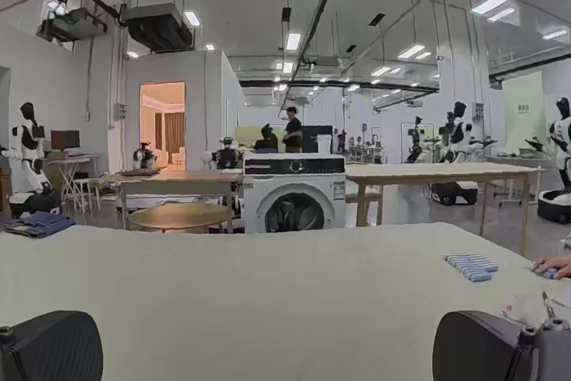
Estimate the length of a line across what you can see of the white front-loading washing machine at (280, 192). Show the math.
True size ≈ 58.4 cm
Edges: (243, 192), (345, 192)
Size in pixels = 345 - 243 = 102 px
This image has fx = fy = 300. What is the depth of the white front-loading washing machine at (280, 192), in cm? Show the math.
Depth = focal length × true size / size in pixels = 300 × 58.4 / 102 = 171.8 cm
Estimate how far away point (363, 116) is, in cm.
776.1
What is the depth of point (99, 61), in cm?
555.4
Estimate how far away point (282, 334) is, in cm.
49.9
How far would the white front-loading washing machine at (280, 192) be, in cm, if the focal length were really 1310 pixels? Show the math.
Depth = focal length × true size / size in pixels = 1310 × 58.4 / 102 = 750.0 cm
